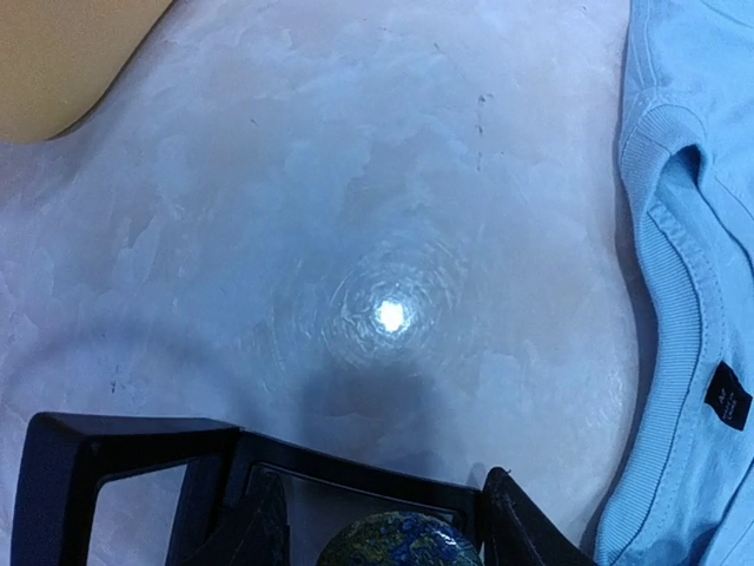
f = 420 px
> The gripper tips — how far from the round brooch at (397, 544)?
About 0.8 inches.
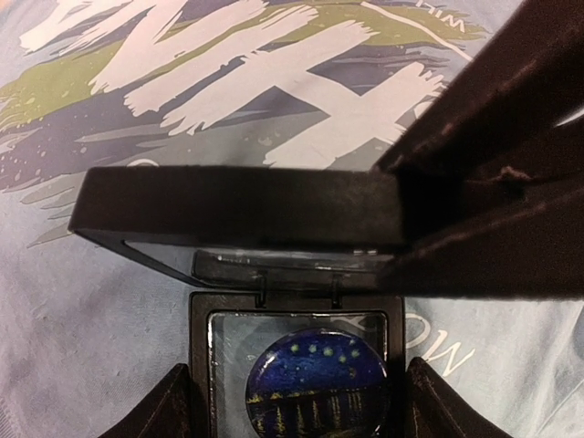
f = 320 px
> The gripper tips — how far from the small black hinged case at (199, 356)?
About 1.2 inches.
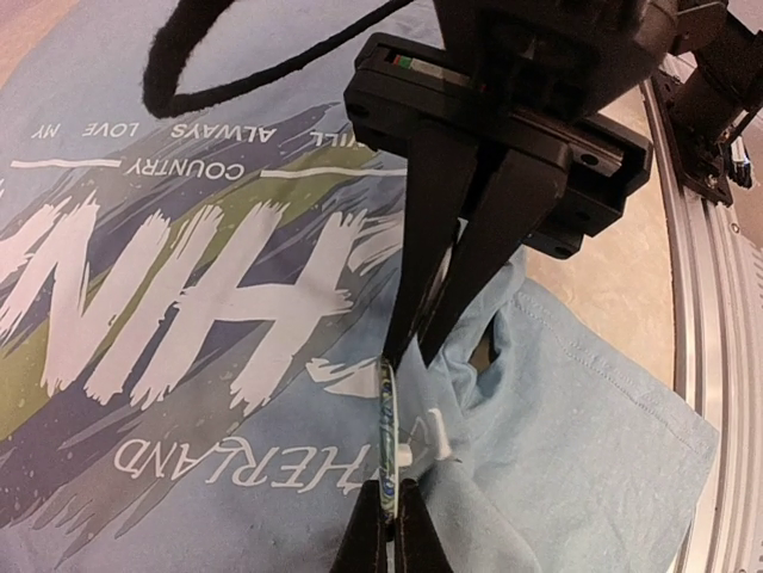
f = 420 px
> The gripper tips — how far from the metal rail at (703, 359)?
About 9.3 inches.
